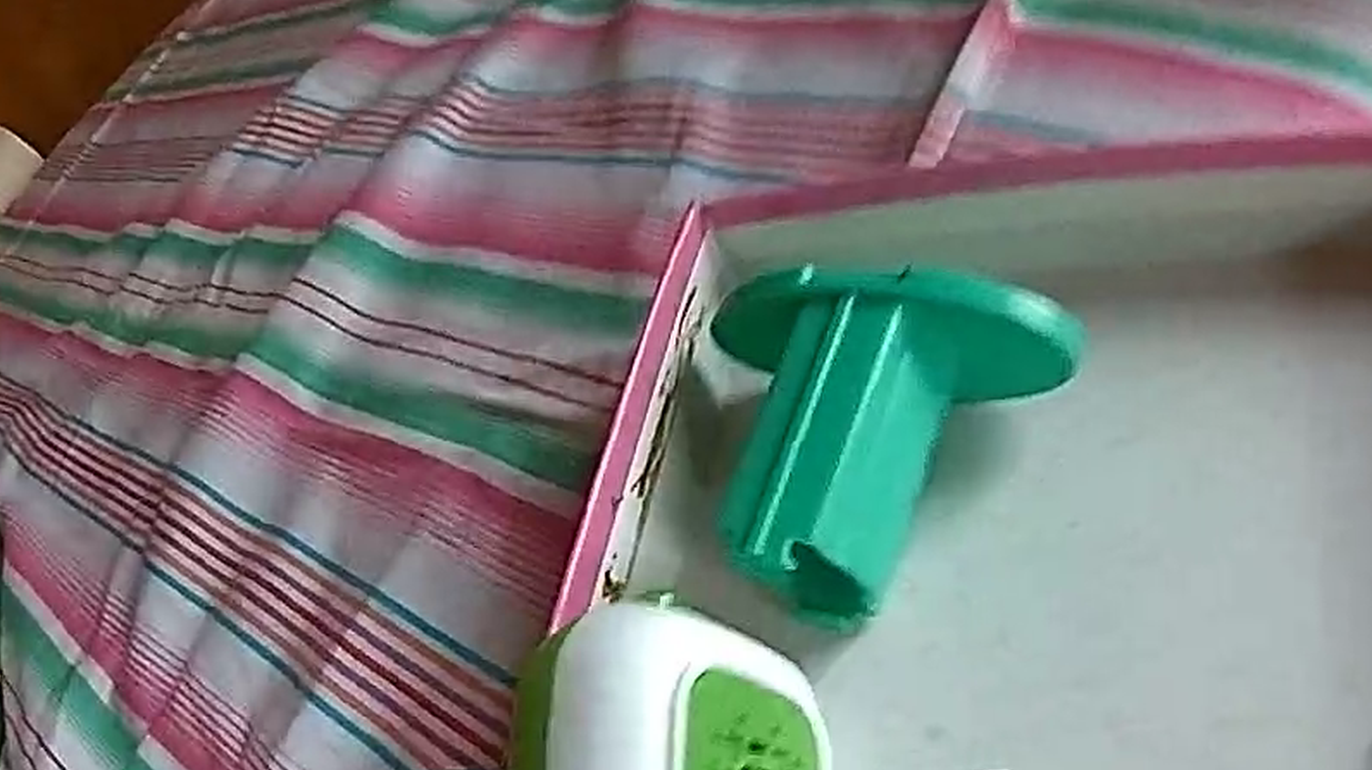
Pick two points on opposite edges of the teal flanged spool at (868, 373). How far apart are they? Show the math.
Physical size: about 6.2 cm
Opposite edges: (724, 548), (953, 273)
Size in pixels = sqrt((953 - 724)^2 + (548 - 273)^2) = 358 px
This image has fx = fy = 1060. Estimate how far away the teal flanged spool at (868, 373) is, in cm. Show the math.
Depth = focal length * physical size / size in pixels = 1060 * 6.2 / 358 = 18.4 cm
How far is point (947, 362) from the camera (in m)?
0.19
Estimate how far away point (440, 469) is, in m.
0.27
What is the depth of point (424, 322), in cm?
31.3
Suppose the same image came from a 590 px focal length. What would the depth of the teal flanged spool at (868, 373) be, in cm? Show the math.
Depth = focal length * physical size / size in pixels = 590 * 6.2 / 358 = 10.2 cm
